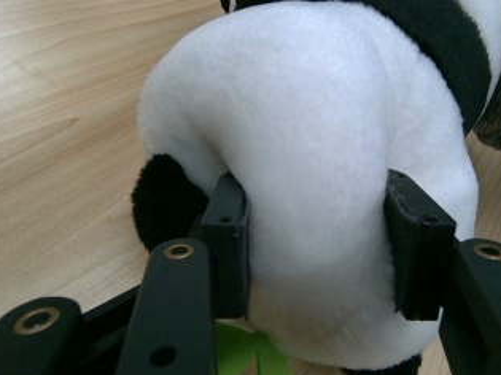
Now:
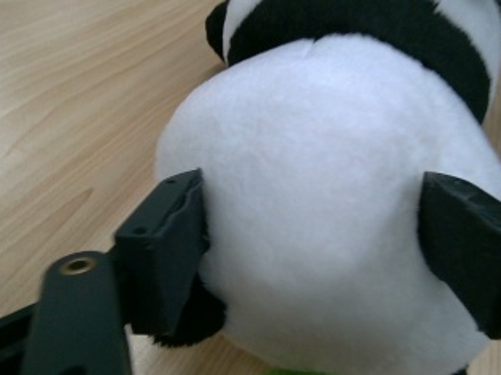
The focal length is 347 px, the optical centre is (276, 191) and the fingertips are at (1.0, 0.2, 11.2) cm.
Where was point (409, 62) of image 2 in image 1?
[406, 43]
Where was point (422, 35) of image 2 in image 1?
[429, 16]
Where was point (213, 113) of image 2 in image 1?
[197, 49]
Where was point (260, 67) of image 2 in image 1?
[252, 10]
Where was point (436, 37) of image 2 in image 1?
[444, 21]
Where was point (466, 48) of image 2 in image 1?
[473, 40]
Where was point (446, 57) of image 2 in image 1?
[448, 45]
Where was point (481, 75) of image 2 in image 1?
[482, 70]
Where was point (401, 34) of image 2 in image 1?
[406, 11]
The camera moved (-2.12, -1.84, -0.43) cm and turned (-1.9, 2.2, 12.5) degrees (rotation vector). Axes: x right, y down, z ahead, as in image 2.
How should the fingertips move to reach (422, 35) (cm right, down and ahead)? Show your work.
Same point in image 1: (429, 16)
Lens distortion: small
Corrected for the turn = (429, 16) rotated by (1.9, -2.2, -12.5) degrees = (374, -24)
Shift in y = -24 − 35 = -59 px
Pixels from centre = -24 − 191 = -215 px
Depth = (focal length × move down − pixels from centre × move ahead) / shift = (347 × (-1.84) − (-215) × (-0.43)) / (-59) = (-638.48 − 92.45) / (-59) = -730.93 / (-59) = 12.4 cm
Right of the camera = (x − centre x) × depth / focal length = (422 − 276) × 12.4 / 347 = 5.2 cm
Down from the camera = (y − centre y) × depth / focal length = (35 − 191) × 12.4 / 347 = -5.6 cm
From the fingertips = (right, down, depth) − fingertips = (5.2, -5.6, 12.4) − (1.0, 0.2, 11.2) = (4.2, -5.8, 1.2) cm
Would the fingertips close on that exact spot? no
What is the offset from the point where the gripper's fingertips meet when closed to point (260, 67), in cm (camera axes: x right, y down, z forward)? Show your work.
Same point in image 1: (252, 10)
Lens distortion: small
Corrected for the turn = (252, 10) rotated by (1.9, -2.2, -12.5) degrees = (197, 5)
Shift in x = 197 − 260 = -63 px
Pixels from centre = 197 − 276 = -79 px
Depth = (focal length × move right − pixels from centre × move ahead) / shift = (347 × (-2.12) − (-79) × (-0.43)) / (-63) = (-735.64 − 33.97) / (-63) = -769.61 / (-63) = 12.2 cm
Right of the camera = (x − centre x) × depth / focal length = (260 − 276) × 12.2 / 347 = -0.6 cm
Down from the camera = (y − centre y) × depth / focal length = (67 − 191) × 12.2 / 347 = -4.4 cm
From the fingertips = (right, down, depth) − fingertips = (-0.6, -4.4, 12.2) − (1.0, 0.2, 11.2) = (-1.6, -4.6, 1.0) cm
Would the fingertips close on that exact spot? no
